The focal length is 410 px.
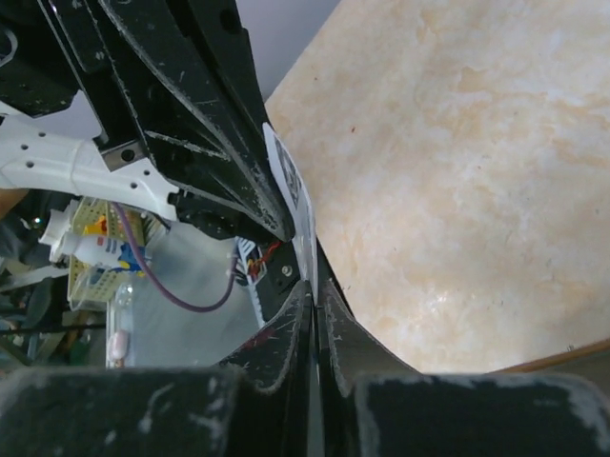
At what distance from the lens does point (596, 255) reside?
10.99 inches

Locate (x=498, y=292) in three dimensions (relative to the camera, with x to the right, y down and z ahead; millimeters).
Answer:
(157, 52, 323)

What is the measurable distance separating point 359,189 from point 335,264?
91 millimetres

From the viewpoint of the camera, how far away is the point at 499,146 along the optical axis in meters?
0.360

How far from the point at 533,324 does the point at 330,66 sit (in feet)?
1.481

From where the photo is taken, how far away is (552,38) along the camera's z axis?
35.2 cm

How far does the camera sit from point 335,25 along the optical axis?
2.042 ft

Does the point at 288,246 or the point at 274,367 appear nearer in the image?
the point at 274,367

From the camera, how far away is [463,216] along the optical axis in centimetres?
36.7

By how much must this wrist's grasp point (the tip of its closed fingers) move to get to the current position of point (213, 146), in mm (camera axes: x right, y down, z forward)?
(-39, -53, 13)

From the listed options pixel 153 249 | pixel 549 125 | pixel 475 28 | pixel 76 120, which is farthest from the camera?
pixel 153 249

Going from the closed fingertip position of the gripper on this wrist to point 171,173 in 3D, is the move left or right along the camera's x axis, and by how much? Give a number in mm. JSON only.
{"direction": "left", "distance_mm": 63}

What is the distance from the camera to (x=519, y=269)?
1.036 ft

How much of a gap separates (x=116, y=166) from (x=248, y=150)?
0.076m

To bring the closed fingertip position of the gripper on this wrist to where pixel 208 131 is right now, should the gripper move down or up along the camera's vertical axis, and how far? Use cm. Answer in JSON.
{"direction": "up", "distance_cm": 5.9}

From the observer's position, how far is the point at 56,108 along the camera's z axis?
0.277 metres

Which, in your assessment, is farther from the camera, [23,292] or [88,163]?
[23,292]

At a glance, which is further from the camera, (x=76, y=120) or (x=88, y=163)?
(x=76, y=120)

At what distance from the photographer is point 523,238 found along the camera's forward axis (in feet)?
1.052

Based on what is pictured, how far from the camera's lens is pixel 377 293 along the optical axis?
415 mm

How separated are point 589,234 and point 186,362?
1.856ft

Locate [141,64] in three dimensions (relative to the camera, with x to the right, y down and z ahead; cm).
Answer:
(-6.3, -6.3, 16.2)

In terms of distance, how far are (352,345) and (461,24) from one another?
456 millimetres

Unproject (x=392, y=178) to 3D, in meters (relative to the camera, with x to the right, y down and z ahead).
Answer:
(0.095, -0.054, 0.446)

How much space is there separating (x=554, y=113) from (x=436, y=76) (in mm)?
146

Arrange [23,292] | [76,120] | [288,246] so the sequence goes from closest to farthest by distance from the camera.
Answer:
[288,246], [76,120], [23,292]

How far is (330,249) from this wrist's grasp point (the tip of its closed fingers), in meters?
0.338
